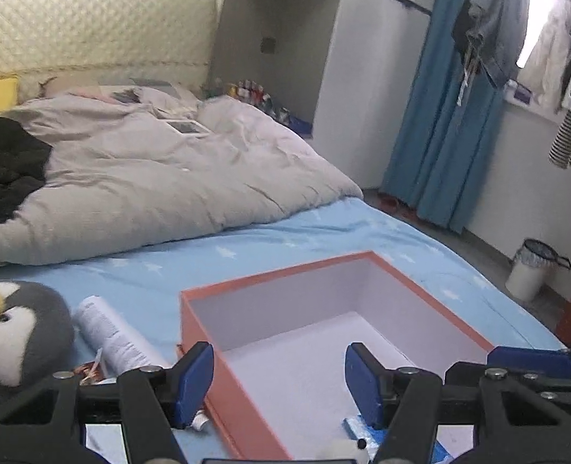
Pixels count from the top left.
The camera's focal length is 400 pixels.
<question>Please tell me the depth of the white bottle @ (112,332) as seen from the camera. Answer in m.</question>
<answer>0.447</answer>
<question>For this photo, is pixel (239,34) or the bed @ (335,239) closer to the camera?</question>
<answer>bed @ (335,239)</answer>
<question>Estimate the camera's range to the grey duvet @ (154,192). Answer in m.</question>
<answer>0.694</answer>
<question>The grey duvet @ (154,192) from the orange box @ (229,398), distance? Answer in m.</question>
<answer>0.447</answer>
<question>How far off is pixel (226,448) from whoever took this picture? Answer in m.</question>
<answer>0.390</answer>
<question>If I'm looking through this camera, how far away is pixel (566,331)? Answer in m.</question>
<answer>1.415</answer>
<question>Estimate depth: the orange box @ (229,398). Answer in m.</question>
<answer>0.362</answer>
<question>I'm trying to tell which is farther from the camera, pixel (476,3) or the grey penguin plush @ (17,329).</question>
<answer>pixel (476,3)</answer>
